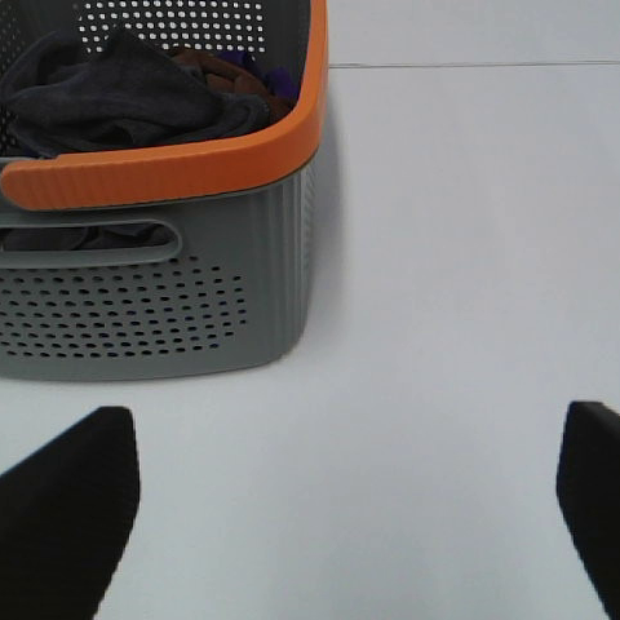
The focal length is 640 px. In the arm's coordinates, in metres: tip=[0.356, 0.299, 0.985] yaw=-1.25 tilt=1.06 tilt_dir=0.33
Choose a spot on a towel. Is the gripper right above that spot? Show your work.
Towel: pixel (105, 97)
Spot straight below the gripper: below the image
Offset right in the image ≈ -0.167 m
Offset up in the image ≈ 0.332 m
Image right, in the arm's axes = (cos(yaw), sin(yaw)) = (cos(-1.25), sin(-1.25)) = (0.315, -0.949)
Image up, in the arm's axes = (-sin(yaw), cos(yaw)) = (0.949, 0.315)
Move = offset right × image right + offset up × image up = -0.167 × (0.315, -0.949) + 0.332 × (0.949, 0.315) = (0.262, 0.263) m
Goal = tip + move = (0.356, 0.299) + (0.262, 0.263) = (0.618, 0.562) m
Length of the move = √(0.262² + 0.263²) = 0.371 m
Lined up (within 0.02 m)? 0.371 ≥ 0.02, so no
